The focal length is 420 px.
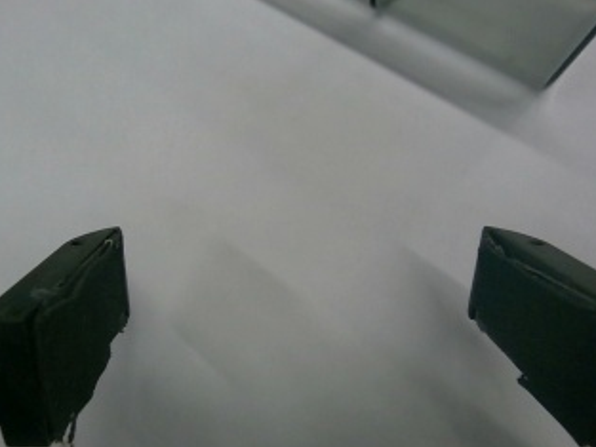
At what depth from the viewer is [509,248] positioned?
82mm

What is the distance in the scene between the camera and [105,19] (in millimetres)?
154

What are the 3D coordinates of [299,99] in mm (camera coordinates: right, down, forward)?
(0, -42, 140)

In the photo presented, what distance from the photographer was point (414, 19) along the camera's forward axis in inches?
5.92

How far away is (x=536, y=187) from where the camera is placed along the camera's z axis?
0.13 metres

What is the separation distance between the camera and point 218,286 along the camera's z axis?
0.12 m

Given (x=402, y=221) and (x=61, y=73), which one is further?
(x=61, y=73)

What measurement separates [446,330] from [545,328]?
40 millimetres

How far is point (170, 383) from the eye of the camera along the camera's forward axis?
0.349 feet

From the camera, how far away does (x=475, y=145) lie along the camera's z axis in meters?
0.13

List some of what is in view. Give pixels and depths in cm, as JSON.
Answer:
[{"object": "box", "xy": [499, 29], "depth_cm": 14.8}, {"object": "mat", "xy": [98, 111], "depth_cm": 13.9}]

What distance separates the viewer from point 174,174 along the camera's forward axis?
0.13 meters

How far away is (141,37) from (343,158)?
91mm

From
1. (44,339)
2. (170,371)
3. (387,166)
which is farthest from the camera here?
(387,166)

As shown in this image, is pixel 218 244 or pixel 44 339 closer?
pixel 44 339

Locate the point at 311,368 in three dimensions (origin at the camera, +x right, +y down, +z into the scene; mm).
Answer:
(3, 38, 108)

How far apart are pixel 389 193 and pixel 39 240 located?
0.11 m

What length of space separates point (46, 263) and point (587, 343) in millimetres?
89
